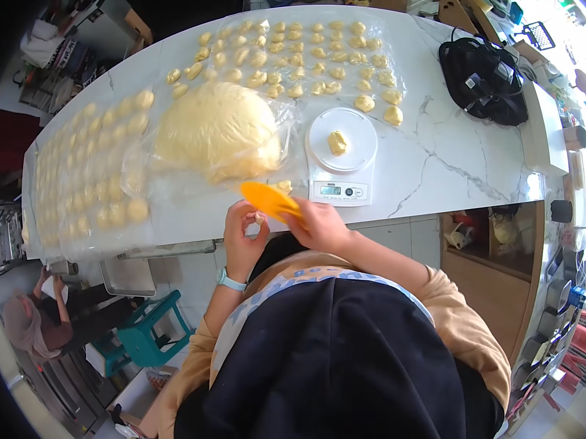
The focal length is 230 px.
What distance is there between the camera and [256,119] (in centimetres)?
38.0

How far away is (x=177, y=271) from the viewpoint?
1269 millimetres

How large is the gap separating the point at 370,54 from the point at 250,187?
416mm

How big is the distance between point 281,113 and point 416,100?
1.010ft

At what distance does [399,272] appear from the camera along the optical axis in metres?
0.324

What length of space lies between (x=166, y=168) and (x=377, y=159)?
16.97 inches

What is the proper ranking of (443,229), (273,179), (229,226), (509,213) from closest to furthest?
1. (229,226)
2. (273,179)
3. (509,213)
4. (443,229)

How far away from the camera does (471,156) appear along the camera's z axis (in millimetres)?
410

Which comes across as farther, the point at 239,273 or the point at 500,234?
the point at 500,234

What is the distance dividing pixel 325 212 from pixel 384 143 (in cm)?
21.9

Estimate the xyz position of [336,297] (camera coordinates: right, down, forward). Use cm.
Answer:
(4.1, 7.5, 20.4)

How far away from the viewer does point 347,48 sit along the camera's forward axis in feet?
1.305

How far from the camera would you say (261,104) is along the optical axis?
1.287ft

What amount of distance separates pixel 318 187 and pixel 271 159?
0.103 meters

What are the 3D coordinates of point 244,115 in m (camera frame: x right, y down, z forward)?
(-0.091, -0.187, 0.370)

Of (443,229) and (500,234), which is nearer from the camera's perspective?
(500,234)

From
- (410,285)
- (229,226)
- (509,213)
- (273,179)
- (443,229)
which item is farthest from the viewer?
(443,229)

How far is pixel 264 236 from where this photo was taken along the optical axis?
401mm

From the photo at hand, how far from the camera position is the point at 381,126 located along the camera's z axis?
416 mm

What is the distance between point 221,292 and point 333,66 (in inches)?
20.21

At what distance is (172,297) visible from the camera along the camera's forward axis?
122.9 centimetres

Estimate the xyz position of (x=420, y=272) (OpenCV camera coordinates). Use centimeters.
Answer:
(20.6, 8.6, 31.9)
